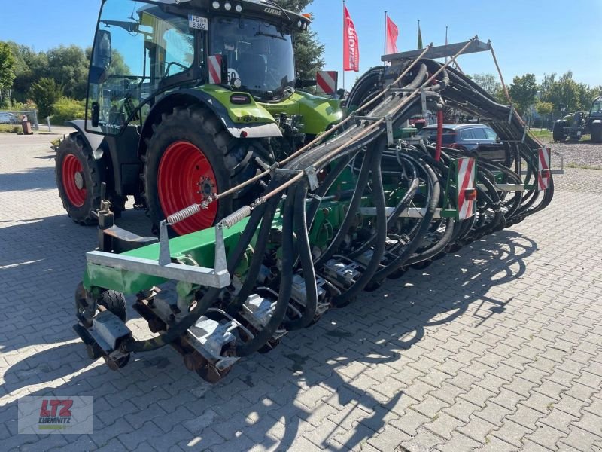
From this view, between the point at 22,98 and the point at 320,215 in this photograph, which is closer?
the point at 320,215

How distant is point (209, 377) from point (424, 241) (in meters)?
2.18

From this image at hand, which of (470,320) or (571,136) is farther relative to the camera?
(571,136)

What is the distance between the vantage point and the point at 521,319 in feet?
11.9

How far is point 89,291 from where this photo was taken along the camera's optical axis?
289 centimetres

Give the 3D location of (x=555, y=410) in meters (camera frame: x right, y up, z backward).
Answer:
(1.35, -0.98, -2.54)

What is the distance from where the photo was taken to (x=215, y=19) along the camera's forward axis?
456 cm

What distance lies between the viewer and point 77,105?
111 ft

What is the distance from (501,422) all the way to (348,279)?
1228 mm

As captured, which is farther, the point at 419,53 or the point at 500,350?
the point at 419,53

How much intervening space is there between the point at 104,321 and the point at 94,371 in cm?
37

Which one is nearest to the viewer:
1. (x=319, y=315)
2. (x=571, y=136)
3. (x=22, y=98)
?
(x=319, y=315)

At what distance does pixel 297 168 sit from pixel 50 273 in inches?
123

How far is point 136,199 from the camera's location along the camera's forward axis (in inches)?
225

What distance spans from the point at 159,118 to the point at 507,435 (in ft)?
13.2

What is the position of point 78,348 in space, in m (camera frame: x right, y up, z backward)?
(-1.48, -0.81, -3.18)

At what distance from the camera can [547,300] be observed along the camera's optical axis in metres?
3.97

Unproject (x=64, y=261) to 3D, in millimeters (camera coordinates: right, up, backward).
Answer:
(-2421, -366, -4898)

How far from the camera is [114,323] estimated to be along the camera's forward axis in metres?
2.76

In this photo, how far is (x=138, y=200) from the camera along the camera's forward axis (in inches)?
225

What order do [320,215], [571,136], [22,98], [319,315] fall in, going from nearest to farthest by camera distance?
[319,315] < [320,215] < [571,136] < [22,98]

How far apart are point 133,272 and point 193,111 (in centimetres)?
198

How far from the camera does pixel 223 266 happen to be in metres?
2.16
